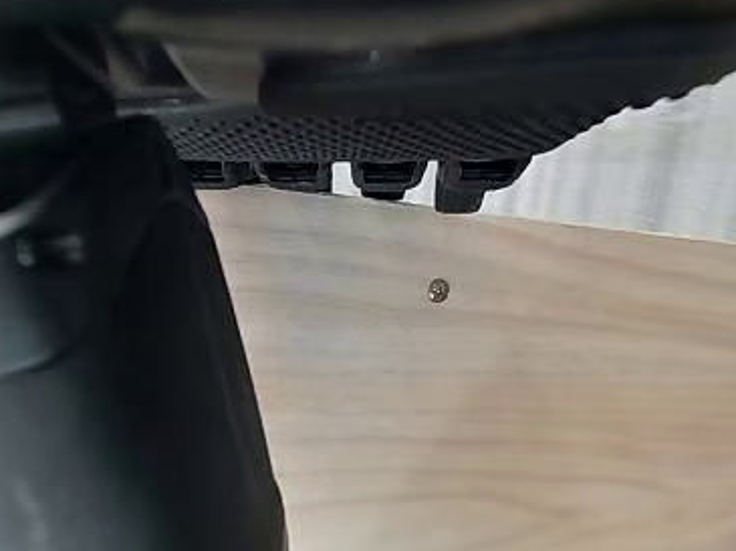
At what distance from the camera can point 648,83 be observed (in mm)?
66

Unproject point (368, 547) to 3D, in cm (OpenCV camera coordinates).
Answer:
(0.0, 11.9, 25.6)

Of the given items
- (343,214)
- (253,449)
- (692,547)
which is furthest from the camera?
(692,547)

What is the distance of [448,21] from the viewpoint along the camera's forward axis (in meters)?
0.053

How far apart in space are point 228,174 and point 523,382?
17.7 cm

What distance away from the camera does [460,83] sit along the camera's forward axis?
6.3cm

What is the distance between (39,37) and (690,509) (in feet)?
1.273

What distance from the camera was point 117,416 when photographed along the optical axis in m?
0.050

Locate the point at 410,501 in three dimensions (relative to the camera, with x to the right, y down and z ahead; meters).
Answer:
(0.019, 0.101, 0.264)

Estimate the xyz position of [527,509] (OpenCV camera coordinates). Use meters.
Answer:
(0.078, 0.115, 0.291)

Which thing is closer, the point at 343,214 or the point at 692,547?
the point at 343,214

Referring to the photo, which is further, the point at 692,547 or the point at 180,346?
the point at 692,547

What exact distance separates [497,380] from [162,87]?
0.241 meters

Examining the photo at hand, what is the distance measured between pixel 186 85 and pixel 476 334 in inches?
8.86

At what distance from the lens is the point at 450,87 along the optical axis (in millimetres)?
64

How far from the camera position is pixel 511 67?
0.060 metres

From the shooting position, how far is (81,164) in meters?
0.050

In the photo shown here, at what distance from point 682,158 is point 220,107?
0.962 meters

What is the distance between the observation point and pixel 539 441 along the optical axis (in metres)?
0.293

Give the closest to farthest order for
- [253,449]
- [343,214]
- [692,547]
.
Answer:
[253,449], [343,214], [692,547]

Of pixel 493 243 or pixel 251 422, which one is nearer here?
pixel 251 422

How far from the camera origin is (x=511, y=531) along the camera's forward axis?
0.288 m
